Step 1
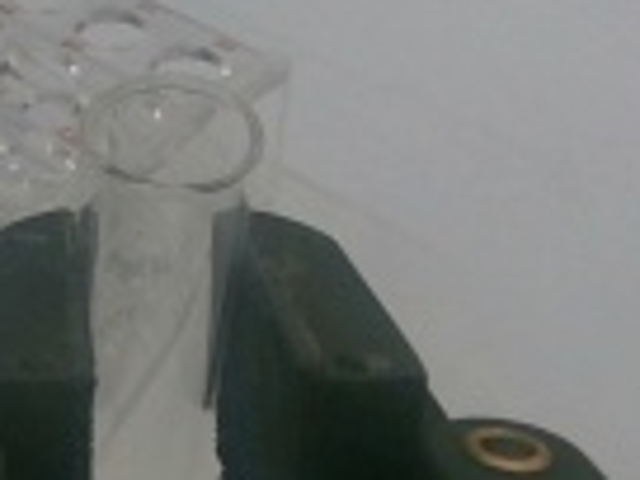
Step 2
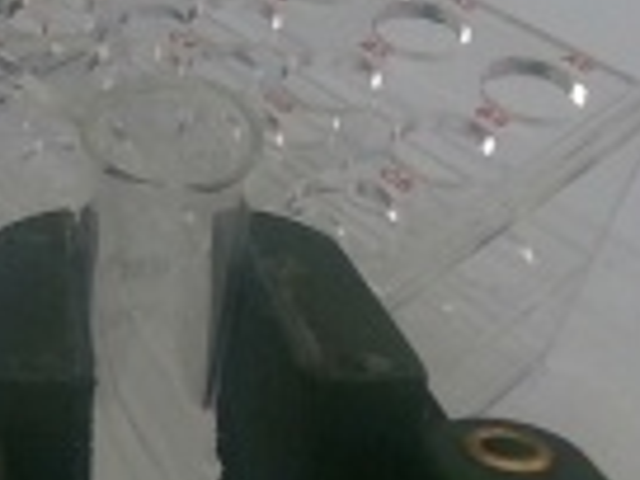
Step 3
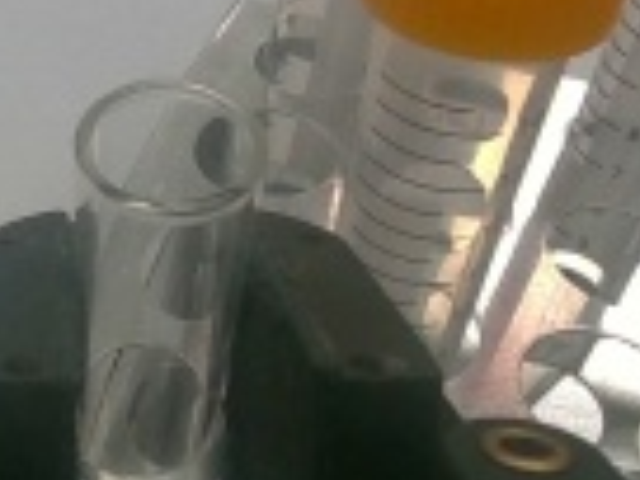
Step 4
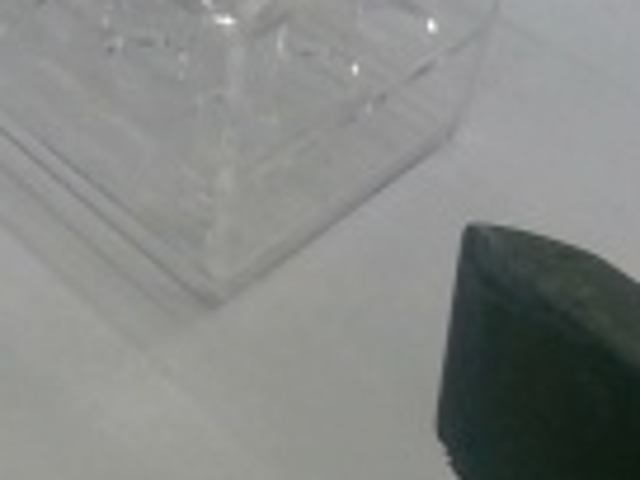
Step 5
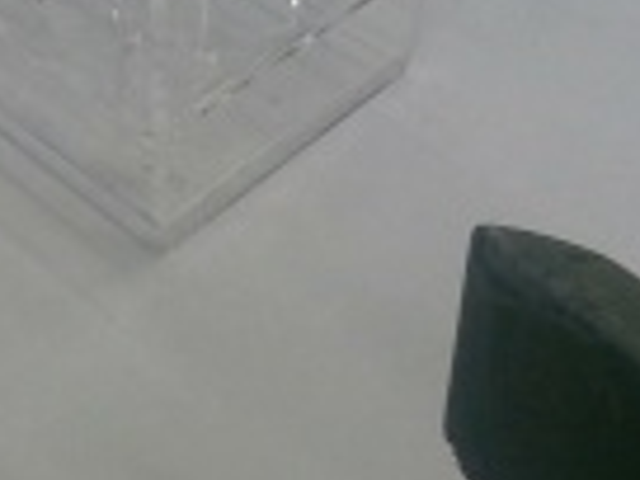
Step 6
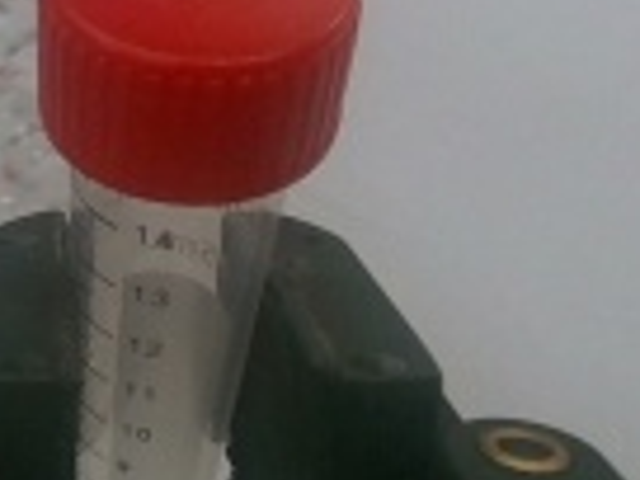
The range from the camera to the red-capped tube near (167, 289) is 8 centimeters.
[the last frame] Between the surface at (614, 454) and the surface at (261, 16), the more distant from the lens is the surface at (614, 454).
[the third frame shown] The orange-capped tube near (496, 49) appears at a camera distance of 9 centimeters.
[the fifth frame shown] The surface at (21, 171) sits 22 centimeters from the camera.
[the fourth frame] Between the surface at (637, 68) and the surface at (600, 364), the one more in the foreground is the surface at (600, 364).
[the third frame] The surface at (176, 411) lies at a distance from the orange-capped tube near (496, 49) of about 4 centimeters.
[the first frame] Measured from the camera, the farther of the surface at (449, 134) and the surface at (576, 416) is the surface at (449, 134).
